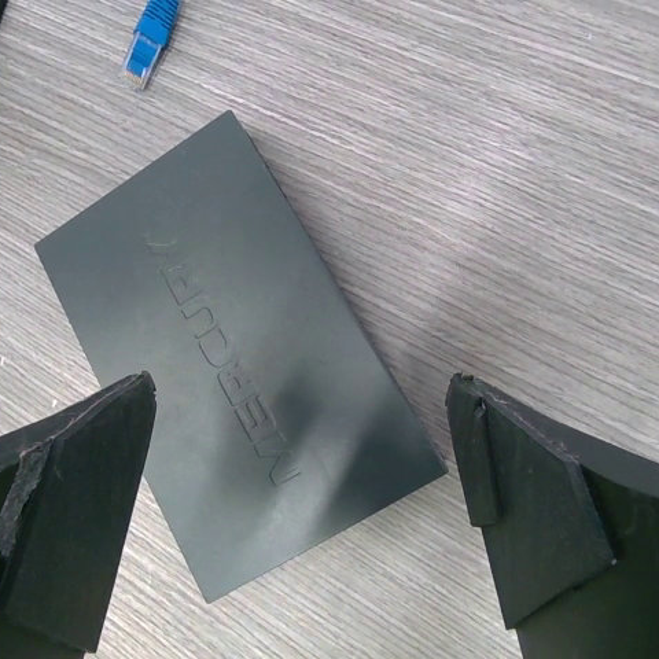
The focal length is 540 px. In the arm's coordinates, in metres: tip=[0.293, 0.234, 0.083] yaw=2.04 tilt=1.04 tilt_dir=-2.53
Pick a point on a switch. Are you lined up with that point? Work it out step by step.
Switch: pixel (234, 364)
Going straight down, the gripper lands at: (329, 398)
Error right in the image: about -0.037 m
Error up in the image: about 0.012 m
Image right, in the arm's axes = (cos(yaw), sin(yaw)) = (cos(2.04), sin(2.04)) = (-0.452, 0.892)
Image up, in the arm's axes = (-sin(yaw), cos(yaw)) = (-0.892, -0.452)
Move = error right * image right + error up * image up = -0.037 * (-0.452, 0.892) + 0.012 * (-0.892, -0.452) = (0.006, -0.038) m
Goal = tip + move = (0.293, 0.234) + (0.006, -0.038) = (0.299, 0.196) m
Length of the move = sqrt(0.006^2 + (-0.038)^2) = 0.038 m
Lined up (within 0.02 m)? 0.038 >= 0.02, so no
